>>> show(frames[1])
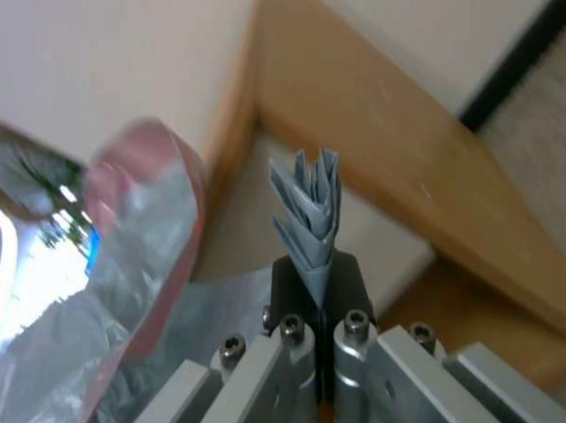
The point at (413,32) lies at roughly 0.499 m from the camera.
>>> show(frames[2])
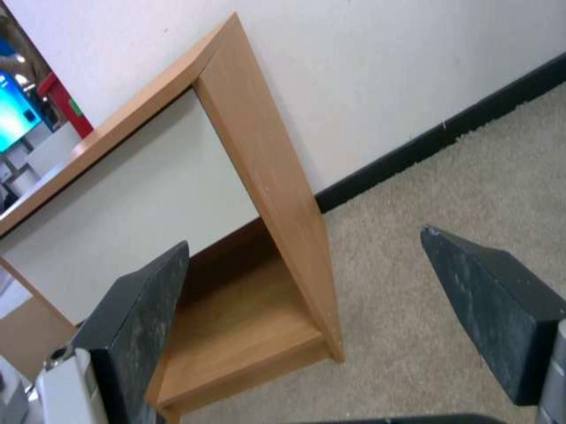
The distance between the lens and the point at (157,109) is 0.323 m.
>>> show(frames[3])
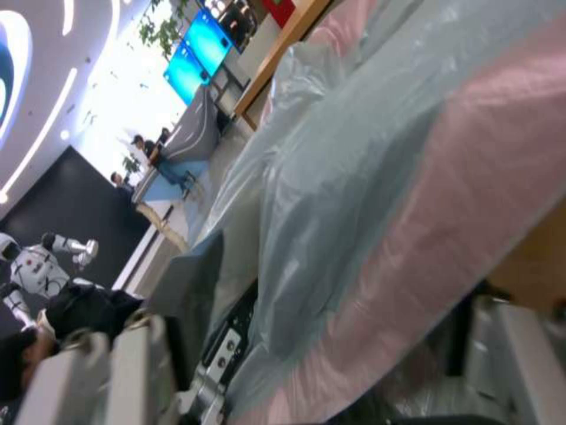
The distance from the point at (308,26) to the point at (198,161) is 4.778 m.
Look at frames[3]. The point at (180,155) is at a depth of 4.761 m.
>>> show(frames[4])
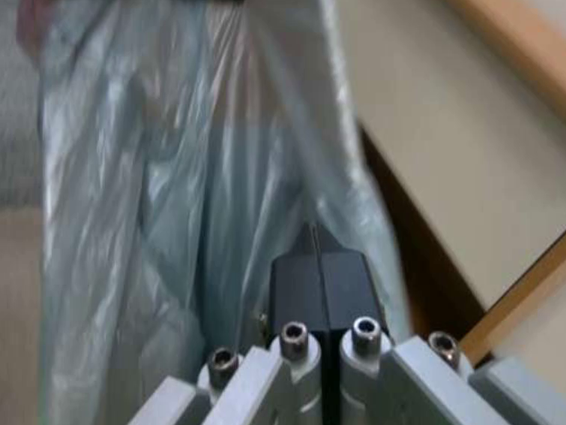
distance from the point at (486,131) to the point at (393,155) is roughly 0.119 m
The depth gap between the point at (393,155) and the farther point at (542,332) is 0.189 m.
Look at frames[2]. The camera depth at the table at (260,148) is 0.447 m.
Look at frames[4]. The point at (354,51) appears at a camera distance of 0.508 m.
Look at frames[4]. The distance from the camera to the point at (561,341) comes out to 0.642 m.
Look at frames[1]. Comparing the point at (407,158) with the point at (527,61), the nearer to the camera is the point at (407,158).
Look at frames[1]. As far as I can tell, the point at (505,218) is 0.338 m from the camera.
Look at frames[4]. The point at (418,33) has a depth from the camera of 0.428 m.
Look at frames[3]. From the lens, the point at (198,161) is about 4.892 m away.
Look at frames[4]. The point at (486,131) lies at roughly 0.380 m from the camera.
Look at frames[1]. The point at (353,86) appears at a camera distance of 0.304 m.
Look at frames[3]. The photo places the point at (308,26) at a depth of 0.370 m.
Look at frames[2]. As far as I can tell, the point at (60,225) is 0.409 m from the camera.
